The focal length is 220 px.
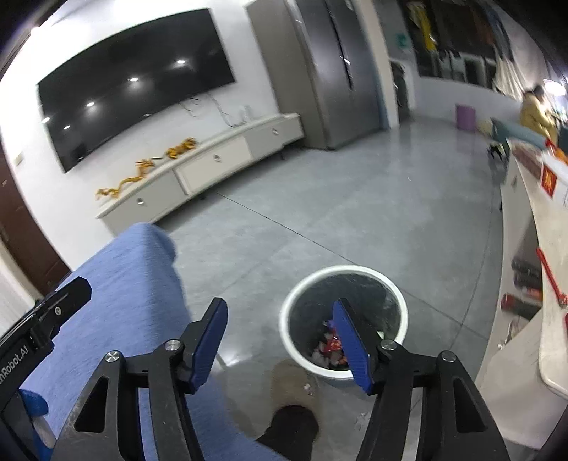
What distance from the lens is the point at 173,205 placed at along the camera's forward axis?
1.416 meters

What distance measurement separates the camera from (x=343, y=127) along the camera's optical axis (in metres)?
1.699

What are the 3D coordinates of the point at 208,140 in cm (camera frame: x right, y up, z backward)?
(-58.2, 86.2, -155.0)

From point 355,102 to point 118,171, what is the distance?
213.4 cm

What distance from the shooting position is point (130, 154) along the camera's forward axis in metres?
1.259

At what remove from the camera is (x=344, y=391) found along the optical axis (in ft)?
1.564

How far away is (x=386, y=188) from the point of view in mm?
1148

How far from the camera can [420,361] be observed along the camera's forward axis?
69 millimetres

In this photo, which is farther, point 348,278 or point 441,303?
point 441,303

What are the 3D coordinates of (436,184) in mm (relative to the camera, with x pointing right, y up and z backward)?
(969, 388, -1063)

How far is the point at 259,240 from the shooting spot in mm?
1072

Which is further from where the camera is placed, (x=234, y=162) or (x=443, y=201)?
(x=234, y=162)

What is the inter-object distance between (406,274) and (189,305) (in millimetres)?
880

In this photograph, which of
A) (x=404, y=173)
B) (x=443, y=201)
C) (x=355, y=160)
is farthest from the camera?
(x=355, y=160)

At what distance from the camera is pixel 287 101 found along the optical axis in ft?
5.659

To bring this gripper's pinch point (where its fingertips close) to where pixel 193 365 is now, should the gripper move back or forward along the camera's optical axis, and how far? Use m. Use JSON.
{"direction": "back", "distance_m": 0.059}

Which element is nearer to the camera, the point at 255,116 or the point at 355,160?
the point at 355,160

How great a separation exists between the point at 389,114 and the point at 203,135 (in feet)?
6.663

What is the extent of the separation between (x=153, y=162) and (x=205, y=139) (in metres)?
0.489

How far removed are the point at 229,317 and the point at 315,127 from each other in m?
1.694

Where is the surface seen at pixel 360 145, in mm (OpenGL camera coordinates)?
(745, 933, -1769)

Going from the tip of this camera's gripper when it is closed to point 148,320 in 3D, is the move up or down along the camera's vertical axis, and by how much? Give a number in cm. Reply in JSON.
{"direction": "down", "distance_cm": 5.6}

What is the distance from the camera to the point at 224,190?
169.3cm

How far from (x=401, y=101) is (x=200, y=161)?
2.741 meters

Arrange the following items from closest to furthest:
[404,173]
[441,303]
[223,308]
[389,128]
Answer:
[223,308] → [441,303] → [404,173] → [389,128]

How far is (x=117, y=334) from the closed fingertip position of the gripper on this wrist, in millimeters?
250

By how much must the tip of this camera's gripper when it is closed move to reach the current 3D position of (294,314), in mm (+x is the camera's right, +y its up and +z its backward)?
(29, -108, -322)
